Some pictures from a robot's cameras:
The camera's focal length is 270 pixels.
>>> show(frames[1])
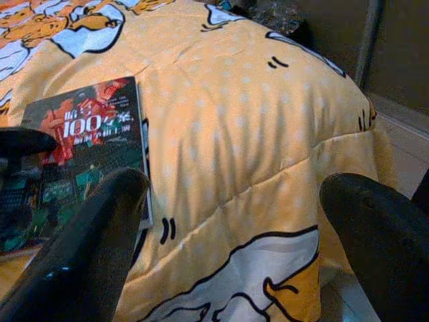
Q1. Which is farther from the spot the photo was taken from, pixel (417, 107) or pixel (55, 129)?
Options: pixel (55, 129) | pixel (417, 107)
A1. pixel (417, 107)

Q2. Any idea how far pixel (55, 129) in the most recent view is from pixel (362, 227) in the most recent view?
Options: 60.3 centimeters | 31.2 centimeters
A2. 31.2 centimeters

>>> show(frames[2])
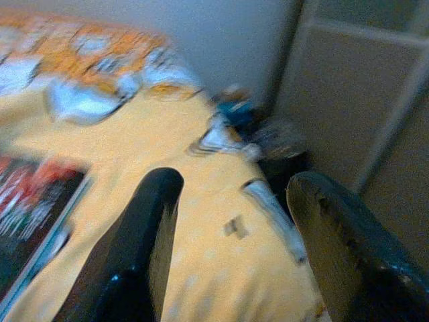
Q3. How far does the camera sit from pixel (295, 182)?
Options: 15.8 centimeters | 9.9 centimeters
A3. 9.9 centimeters

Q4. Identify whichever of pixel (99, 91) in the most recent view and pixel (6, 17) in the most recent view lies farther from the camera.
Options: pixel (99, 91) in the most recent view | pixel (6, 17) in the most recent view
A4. pixel (6, 17) in the most recent view

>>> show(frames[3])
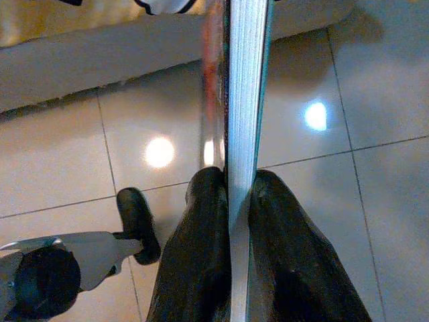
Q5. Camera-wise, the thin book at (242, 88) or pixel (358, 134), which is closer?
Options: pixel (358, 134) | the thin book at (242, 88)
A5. the thin book at (242, 88)

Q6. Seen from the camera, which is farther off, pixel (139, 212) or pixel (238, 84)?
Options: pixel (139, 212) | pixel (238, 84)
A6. pixel (139, 212)

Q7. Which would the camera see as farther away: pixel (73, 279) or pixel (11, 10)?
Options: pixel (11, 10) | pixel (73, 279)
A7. pixel (73, 279)

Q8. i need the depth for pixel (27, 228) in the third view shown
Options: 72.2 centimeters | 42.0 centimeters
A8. 72.2 centimeters

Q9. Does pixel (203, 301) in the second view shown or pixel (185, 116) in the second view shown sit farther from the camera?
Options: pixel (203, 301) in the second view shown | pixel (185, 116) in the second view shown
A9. pixel (185, 116) in the second view shown

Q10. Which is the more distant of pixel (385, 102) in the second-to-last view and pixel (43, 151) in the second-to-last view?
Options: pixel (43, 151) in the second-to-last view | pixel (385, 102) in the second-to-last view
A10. pixel (385, 102) in the second-to-last view

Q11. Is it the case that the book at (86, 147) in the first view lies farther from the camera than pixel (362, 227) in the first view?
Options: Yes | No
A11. Yes

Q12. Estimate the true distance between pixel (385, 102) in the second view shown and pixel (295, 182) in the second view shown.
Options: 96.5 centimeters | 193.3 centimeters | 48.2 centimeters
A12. 96.5 centimeters

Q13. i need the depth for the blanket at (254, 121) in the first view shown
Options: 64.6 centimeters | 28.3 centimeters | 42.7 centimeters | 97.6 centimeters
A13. 28.3 centimeters

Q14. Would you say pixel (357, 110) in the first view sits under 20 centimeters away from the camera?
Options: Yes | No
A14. No

